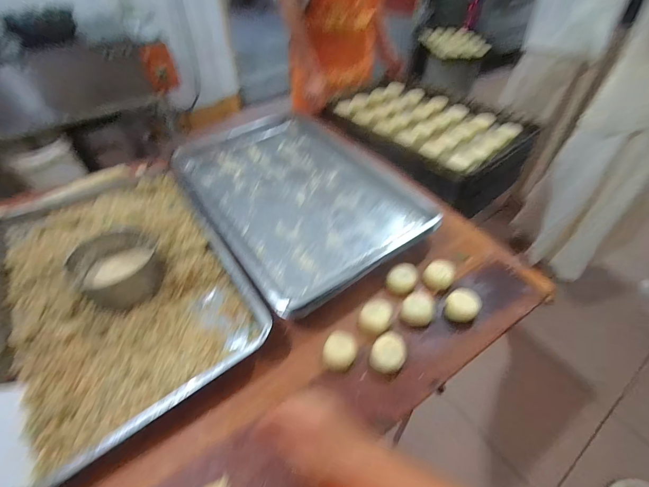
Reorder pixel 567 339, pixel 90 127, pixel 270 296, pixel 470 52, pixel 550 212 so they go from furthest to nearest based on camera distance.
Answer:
1. pixel 470 52
2. pixel 90 127
3. pixel 567 339
4. pixel 550 212
5. pixel 270 296

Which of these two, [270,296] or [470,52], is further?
[470,52]

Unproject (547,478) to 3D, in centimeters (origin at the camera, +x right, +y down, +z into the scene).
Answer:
(68.0, 71.6, 93.4)

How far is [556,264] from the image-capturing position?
3.745ft

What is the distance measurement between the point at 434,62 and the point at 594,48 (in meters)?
1.280

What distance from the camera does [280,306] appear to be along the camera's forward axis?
1.691ft

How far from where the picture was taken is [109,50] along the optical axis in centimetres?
160.3

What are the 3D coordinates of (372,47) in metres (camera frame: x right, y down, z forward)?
(0.170, -0.697, 1.088)

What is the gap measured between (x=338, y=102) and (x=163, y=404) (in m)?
1.035

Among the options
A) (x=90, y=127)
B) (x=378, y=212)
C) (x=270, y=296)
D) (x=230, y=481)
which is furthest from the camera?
(x=90, y=127)

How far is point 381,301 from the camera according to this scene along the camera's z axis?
0.555 meters

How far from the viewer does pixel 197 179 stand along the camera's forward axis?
0.792 meters

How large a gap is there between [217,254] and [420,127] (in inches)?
28.92

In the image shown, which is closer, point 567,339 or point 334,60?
point 334,60

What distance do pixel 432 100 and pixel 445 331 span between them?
88.8cm

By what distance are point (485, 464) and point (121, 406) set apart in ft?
3.652

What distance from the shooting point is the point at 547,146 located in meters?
1.377

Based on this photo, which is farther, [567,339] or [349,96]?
[567,339]

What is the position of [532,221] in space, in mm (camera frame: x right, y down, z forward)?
(821, -87, 1210)

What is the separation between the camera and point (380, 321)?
53.3 cm

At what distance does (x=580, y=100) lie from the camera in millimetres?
1201

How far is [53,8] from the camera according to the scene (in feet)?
4.396

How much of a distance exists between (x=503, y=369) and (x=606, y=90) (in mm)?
930
